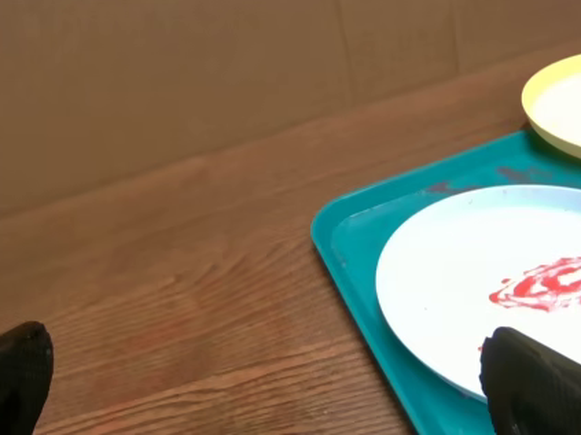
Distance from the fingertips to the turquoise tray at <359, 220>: 31.1 cm.
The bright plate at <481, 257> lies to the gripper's right.
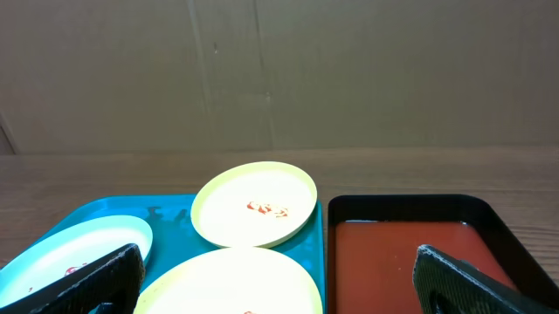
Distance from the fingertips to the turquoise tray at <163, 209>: 42.5 cm.
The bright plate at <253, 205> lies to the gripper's left.
